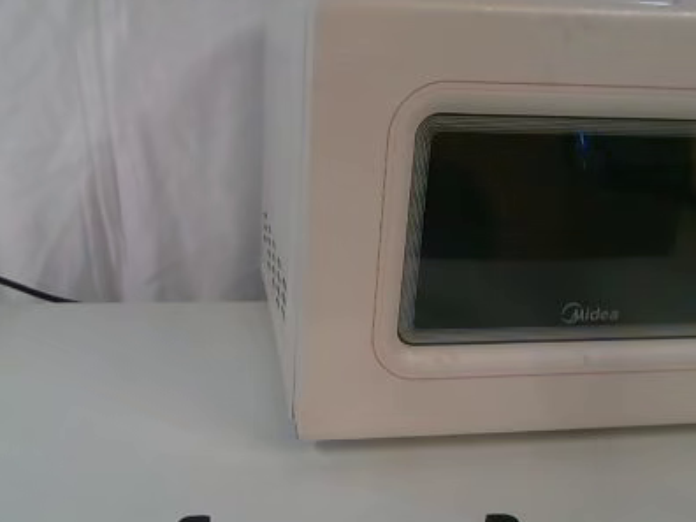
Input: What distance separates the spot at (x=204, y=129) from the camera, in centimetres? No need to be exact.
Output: Estimated at 64 cm.
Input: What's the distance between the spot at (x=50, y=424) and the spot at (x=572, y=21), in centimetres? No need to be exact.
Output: They're about 36 cm apart.
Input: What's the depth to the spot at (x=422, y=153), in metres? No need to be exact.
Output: 0.34 m from the camera.
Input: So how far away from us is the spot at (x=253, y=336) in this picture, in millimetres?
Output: Maybe 548 mm.
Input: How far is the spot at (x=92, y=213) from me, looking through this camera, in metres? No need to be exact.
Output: Roughly 0.64 m.
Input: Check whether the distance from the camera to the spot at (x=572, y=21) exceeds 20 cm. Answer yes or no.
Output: Yes.
